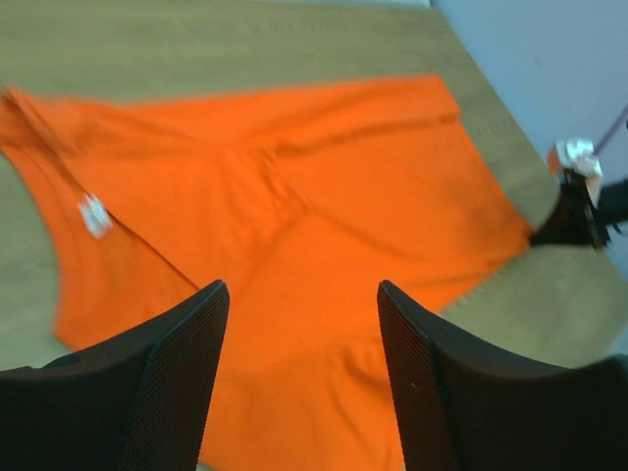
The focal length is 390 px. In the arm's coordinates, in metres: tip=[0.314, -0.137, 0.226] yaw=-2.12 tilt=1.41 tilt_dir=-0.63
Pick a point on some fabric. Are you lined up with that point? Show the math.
Fabric: at (304, 195)
Spot straight below the gripper: (202, 372)
Gap right in the image ≈ 0.086 m
Gap up in the image ≈ 0.195 m
Image right, in the arm's axes = (cos(yaw), sin(yaw)) = (cos(-2.12), sin(-2.12)) = (-0.522, -0.853)
Image up, in the arm's axes = (-sin(yaw), cos(yaw)) = (0.853, -0.522)
Move = gap right × image right + gap up × image up = 0.086 × (-0.522, -0.853) + 0.195 × (0.853, -0.522) = (0.121, -0.175) m
New position = tip + move = (0.314, -0.137) + (0.121, -0.175) = (0.435, -0.312) m
Distance to move = √(0.121² + (-0.175)²) = 0.213 m
Lined up (within 0.02 m)? 0.213 ≥ 0.02, so no
